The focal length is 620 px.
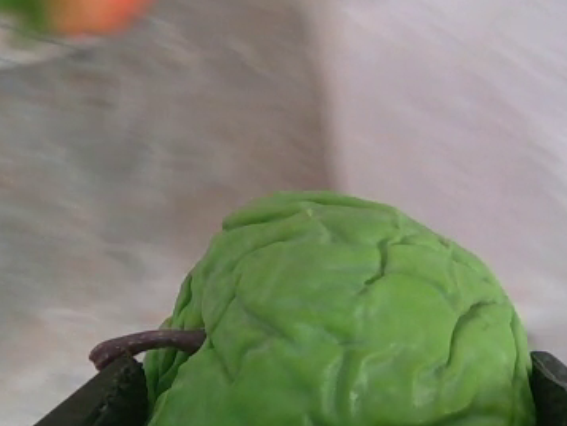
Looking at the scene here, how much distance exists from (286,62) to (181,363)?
252mm

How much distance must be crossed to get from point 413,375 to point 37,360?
0.184 metres

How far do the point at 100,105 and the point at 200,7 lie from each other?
0.262 ft

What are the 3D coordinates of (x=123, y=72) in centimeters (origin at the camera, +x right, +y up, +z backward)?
(-7.2, 6.4, -28.2)

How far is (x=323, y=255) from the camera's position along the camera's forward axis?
0.092 m

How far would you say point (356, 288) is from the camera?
8.7 centimetres

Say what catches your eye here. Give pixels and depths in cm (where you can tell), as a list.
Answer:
- bag (561, 154)
- short brown stem (142, 344): 9.7 cm

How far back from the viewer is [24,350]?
22.9 cm

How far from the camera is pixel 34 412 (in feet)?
0.736

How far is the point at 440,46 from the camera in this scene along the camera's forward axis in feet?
0.706

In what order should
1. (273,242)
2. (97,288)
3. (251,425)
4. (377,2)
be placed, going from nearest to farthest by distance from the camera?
(251,425)
(273,242)
(377,2)
(97,288)

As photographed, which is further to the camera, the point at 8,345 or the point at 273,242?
the point at 8,345

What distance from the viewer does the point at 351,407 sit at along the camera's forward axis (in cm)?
7.7

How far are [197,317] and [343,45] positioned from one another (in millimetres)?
141

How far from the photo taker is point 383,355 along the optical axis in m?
0.082

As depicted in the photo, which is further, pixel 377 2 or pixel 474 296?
pixel 377 2

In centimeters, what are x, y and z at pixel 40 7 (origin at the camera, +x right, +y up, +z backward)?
(-8.9, 7.6, -22.9)

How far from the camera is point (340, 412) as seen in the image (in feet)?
0.253
